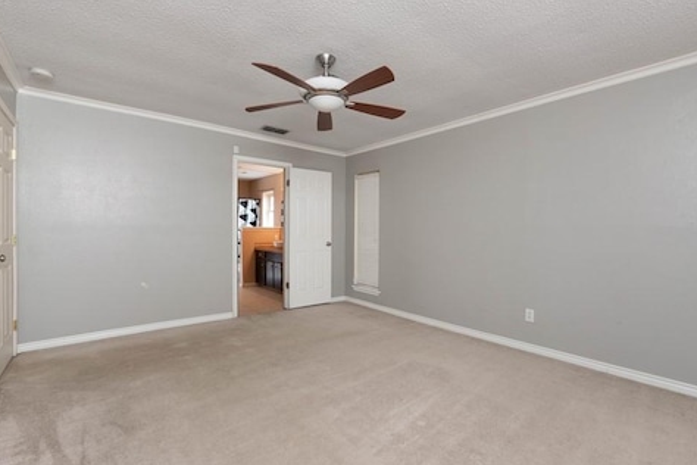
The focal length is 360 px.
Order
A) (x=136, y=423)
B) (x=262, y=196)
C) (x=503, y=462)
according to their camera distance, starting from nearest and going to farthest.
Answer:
(x=503, y=462) → (x=136, y=423) → (x=262, y=196)

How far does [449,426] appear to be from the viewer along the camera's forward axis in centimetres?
220

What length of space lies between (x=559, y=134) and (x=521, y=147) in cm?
38

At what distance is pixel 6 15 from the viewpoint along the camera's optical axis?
234cm

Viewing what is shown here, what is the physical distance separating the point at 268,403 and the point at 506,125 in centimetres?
345

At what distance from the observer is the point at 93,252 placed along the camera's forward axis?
3.99 metres

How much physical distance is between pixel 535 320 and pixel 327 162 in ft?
12.4

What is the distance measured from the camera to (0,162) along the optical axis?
9.89 feet

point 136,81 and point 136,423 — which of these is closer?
point 136,423

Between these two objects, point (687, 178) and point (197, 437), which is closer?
point (197, 437)

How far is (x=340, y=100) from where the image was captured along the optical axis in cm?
254

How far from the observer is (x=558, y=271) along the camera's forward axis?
3.29 metres

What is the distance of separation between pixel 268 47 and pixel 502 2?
1568 millimetres

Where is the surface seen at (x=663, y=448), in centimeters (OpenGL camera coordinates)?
(180, -122, -192)

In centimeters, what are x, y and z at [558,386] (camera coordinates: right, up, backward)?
(166, -121, -271)

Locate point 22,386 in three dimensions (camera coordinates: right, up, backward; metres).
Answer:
(-2.44, -1.15, -2.85)

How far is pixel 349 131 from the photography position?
4.69m

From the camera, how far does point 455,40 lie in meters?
2.41

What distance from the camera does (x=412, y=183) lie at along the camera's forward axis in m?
4.79

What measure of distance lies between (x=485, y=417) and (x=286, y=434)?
50.3 inches

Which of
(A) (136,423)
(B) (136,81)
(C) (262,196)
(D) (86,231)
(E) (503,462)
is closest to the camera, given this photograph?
(E) (503,462)

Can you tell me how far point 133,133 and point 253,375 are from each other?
3063 mm

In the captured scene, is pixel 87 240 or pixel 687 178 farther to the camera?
pixel 87 240
